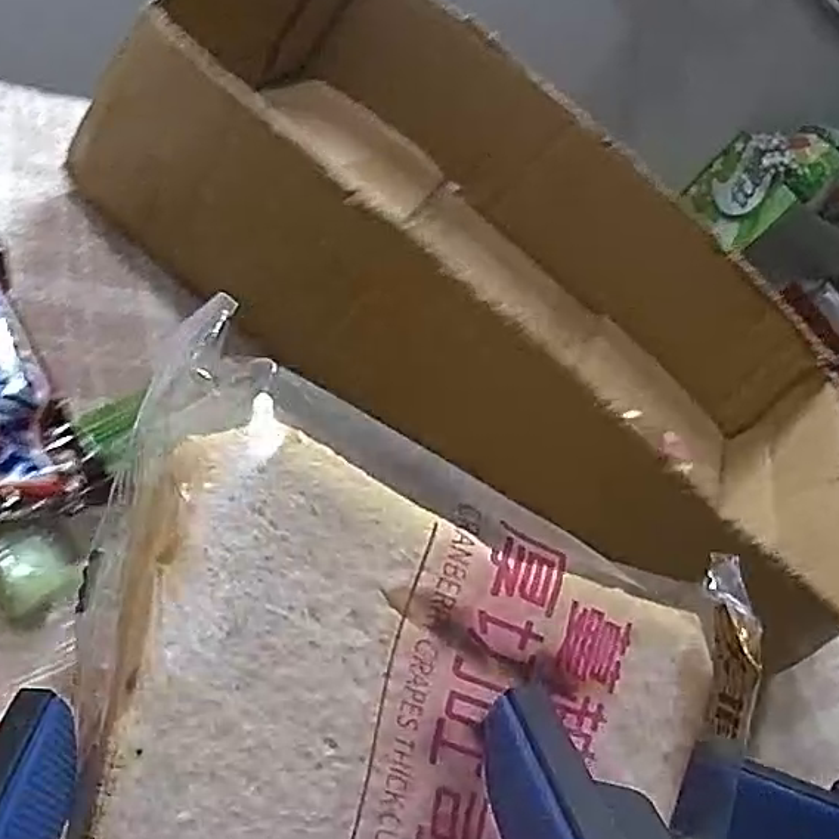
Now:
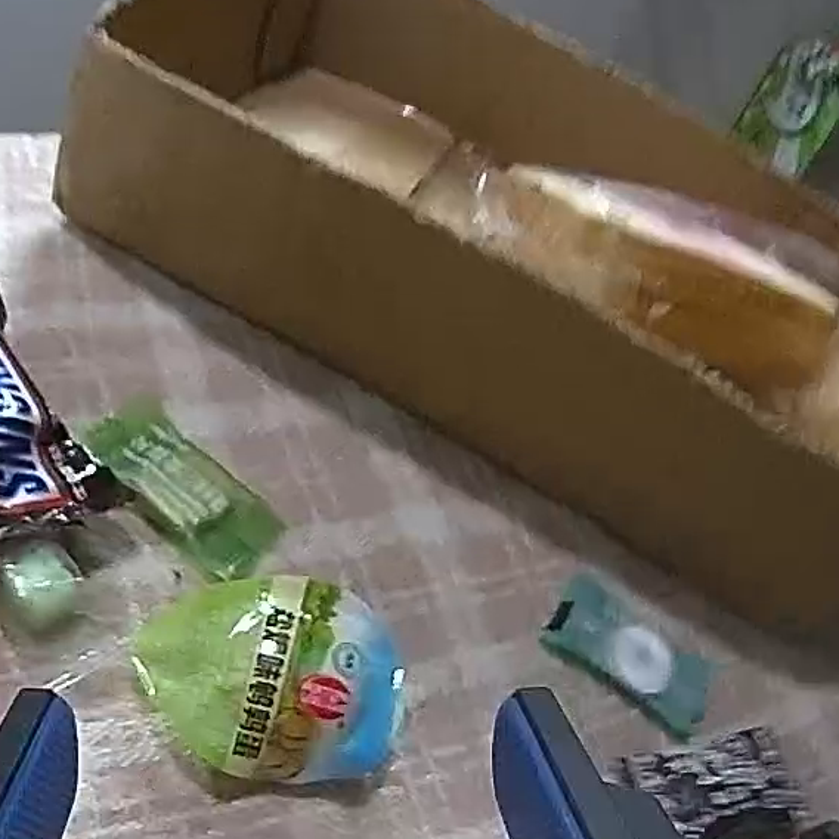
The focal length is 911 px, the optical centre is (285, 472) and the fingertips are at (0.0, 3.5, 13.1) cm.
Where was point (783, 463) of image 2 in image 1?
[722, 545]
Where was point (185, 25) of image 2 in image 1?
[221, 17]
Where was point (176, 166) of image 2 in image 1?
[202, 161]
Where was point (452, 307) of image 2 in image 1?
[439, 346]
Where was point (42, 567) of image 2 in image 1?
[33, 555]
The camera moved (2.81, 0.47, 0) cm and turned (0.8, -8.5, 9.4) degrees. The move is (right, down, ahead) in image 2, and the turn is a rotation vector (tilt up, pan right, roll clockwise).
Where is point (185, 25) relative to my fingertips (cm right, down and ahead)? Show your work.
Match in image 1: (221, 17)
Lens distortion: significant, but it mostly cancels in the depth
Without the rotation = (221, 17) rotated by (-0.8, 8.5, -9.4) degrees = (284, 40)
Disparity in x = 284 − 185 = 99 px
Pixels from centre = 284 − 285 = -1 px
Depth = (focal length × move right − pixels from centre × move ahead) ÷ disparity = (911 × 2.81 − (-1) × 0) ÷ 99 = (2559.91 − 0) ÷ 99 = 2559.91 ÷ 99 = 25.9 cm
Right of the camera ≈ -3.1 cm
Down from the camera ≈ -14.0 cm
Offset = (right, down, depth) − fingertips = (-3.1, -14.0, 25.9) − (0.0, 3.5, 13.1) = (-3.1, -17.5, 12.8) cm
Between the fingers? no
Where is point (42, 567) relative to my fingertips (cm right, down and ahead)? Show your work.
Match in image 1: (33, 555)
Lens distortion: small
Without the rotation = (33, 555) rotated by (-0.8, 8.5, -9.4) degrees = (190, 593)
Disparity in x = 190 − 42 = 148 px
Pixels from centre = 190 − 285 = -95 px
Depth = (focal length × move right − pixels from centre × move ahead) ÷ disparity = (911 × 2.81 − (-95) × 0) ÷ 148 = (2559.91 − 0) ÷ 148 = 2559.91 ÷ 148 = 17.3 cm
Right of the camera ≈ -4.8 cm
Down from the camera ≈ 1.9 cm
Offset = (right, down, depth) − fingertips = (-4.8, 1.9, 17.3) − (0.0, 3.5, 13.1) = (-4.8, -1.6, 4.2) cm
Between the fingers? no
